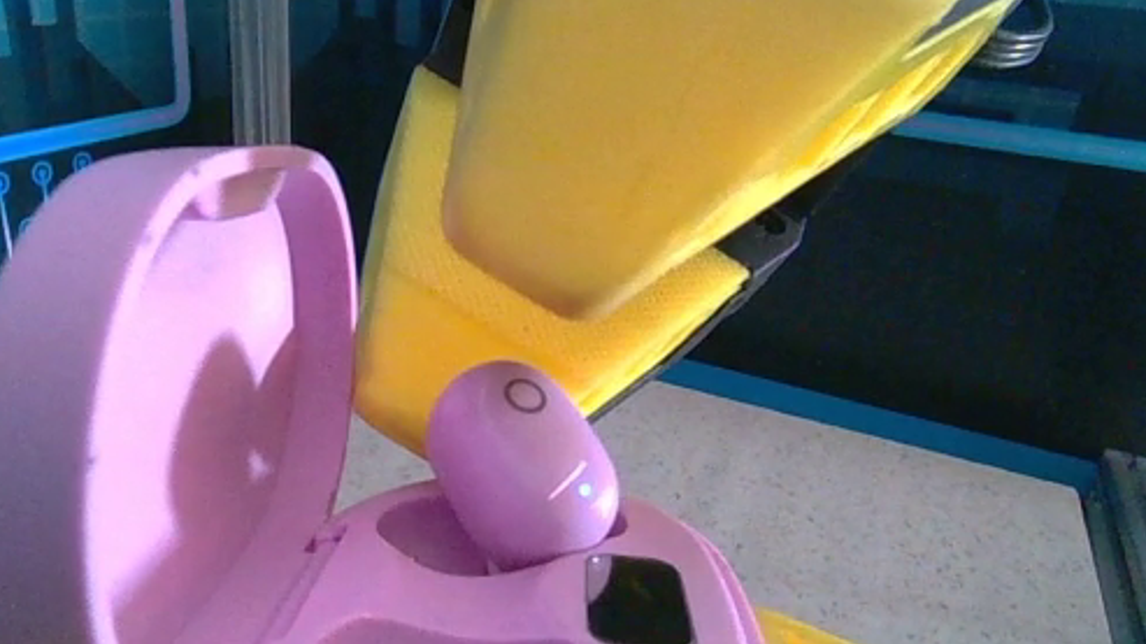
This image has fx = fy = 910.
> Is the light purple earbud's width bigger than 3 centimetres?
Nope
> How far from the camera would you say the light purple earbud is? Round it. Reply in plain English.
The light purple earbud is at a depth of 8 centimetres.
